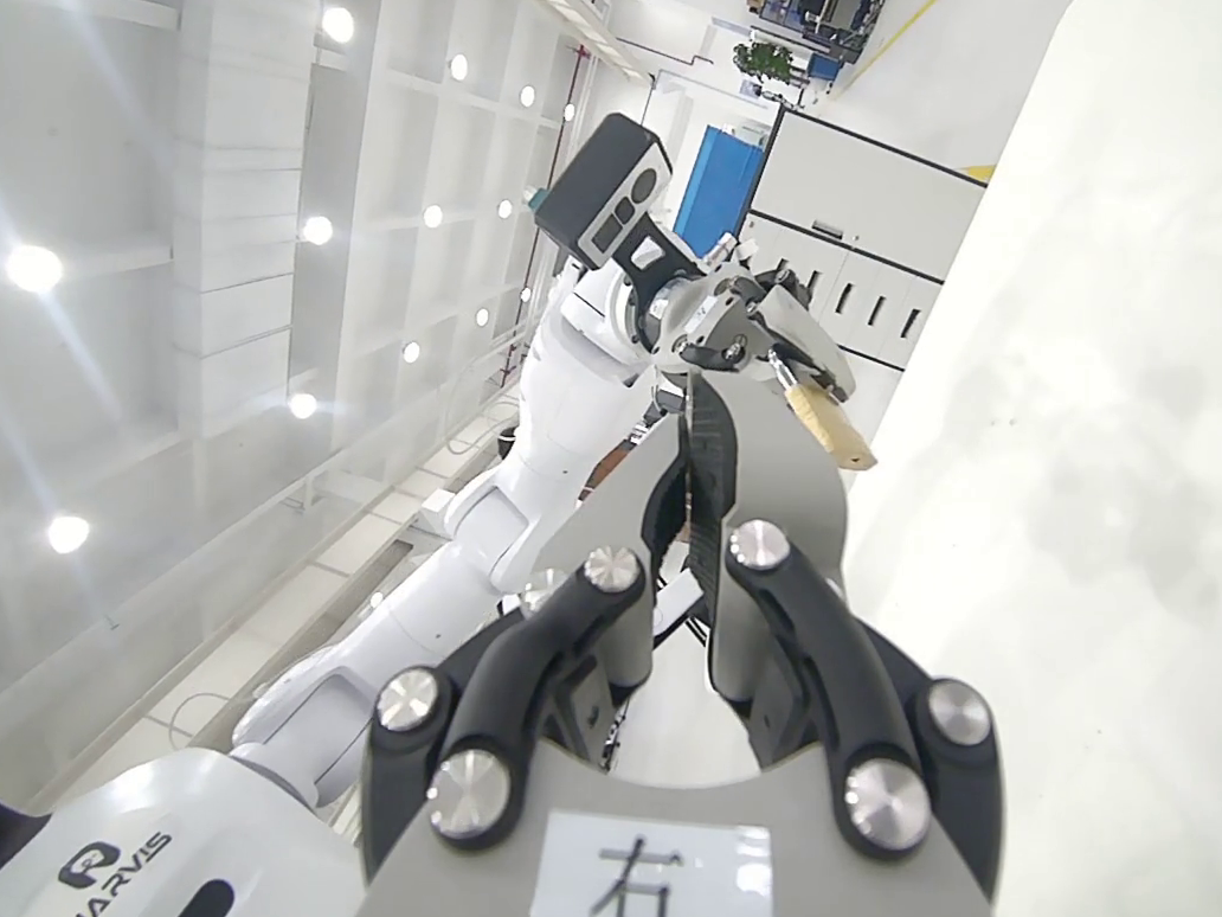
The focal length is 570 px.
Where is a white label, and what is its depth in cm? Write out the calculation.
Location: (625, 890)
Edge pixels: (536, 883), (772, 902)
Size in the image = √((772 - 536)² + (902 - 883)²) = 237 px
Physical size ≈ 2.3 cm
Distance from the camera = focal length · physical size / size in the image = 570 · 2.3 / 237 = 5.5 cm
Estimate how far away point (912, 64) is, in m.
3.990
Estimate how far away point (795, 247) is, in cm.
228.7
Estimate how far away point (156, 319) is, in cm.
306.1
